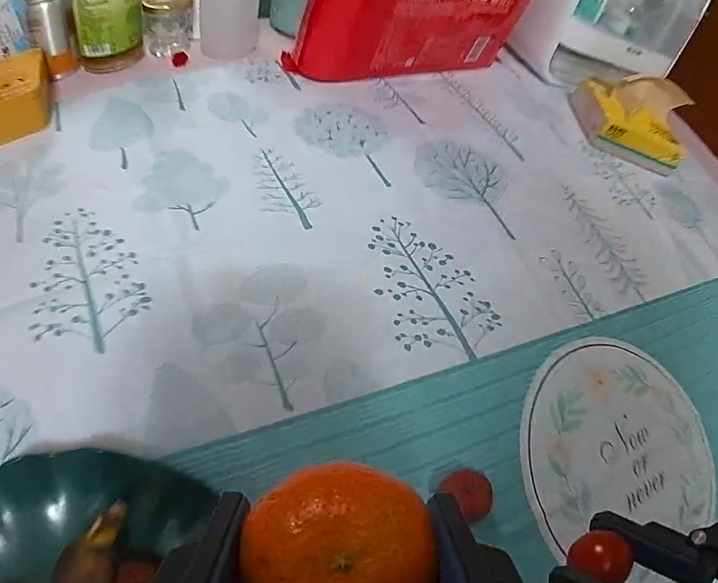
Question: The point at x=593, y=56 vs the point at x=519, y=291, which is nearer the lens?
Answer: The point at x=519, y=291

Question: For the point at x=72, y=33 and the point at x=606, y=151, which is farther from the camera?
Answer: The point at x=606, y=151

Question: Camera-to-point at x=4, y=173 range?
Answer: About 33.9 centimeters

